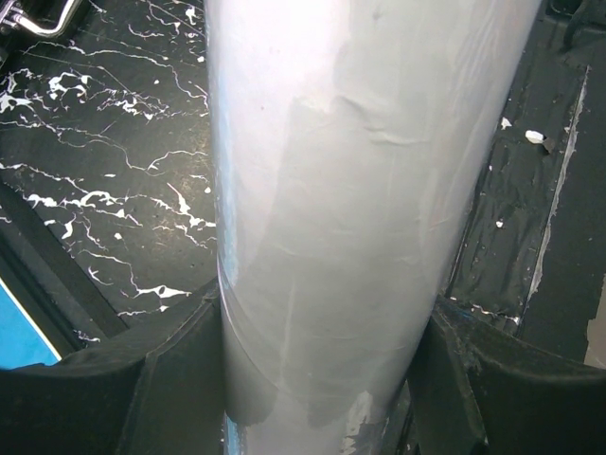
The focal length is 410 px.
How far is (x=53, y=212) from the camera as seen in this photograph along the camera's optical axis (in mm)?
389

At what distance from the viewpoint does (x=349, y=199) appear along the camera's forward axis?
0.072 metres

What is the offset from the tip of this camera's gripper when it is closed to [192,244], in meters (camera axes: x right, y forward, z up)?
(-0.103, 0.222, 0.004)

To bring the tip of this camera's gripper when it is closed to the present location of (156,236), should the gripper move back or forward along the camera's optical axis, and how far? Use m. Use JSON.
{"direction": "forward", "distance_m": 0.226}

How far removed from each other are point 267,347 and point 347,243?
3.3 centimetres

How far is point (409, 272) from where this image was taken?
82 millimetres

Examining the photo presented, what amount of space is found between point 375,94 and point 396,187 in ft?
0.053

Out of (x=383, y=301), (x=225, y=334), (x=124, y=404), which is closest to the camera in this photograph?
(x=124, y=404)

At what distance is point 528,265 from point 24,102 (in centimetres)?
50.1

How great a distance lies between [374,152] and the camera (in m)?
0.068

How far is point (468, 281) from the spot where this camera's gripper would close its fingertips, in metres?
0.242

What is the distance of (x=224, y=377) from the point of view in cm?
11.5

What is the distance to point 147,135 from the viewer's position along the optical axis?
1.307ft

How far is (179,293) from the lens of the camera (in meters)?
0.362

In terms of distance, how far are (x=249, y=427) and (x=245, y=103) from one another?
0.085 m

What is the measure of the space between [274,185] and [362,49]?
0.027 metres

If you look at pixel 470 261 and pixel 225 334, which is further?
pixel 470 261

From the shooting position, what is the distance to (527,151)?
36.5 centimetres

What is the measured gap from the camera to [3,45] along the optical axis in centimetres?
40.9

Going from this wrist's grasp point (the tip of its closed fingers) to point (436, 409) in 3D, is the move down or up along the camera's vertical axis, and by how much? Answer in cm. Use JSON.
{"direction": "down", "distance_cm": 2.1}

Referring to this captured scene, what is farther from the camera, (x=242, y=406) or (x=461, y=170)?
(x=242, y=406)

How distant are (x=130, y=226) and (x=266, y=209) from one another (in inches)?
13.31

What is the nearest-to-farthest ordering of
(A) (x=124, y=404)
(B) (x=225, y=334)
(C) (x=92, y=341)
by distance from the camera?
(A) (x=124, y=404) → (B) (x=225, y=334) → (C) (x=92, y=341)

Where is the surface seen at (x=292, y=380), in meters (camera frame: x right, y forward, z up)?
(-0.002, 0.094, -0.035)

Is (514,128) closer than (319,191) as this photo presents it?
No

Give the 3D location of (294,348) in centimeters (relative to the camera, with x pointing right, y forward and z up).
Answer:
(-0.2, 8.9, -2.6)

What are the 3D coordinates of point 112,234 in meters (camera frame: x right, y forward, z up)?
(-0.172, 0.380, -0.006)
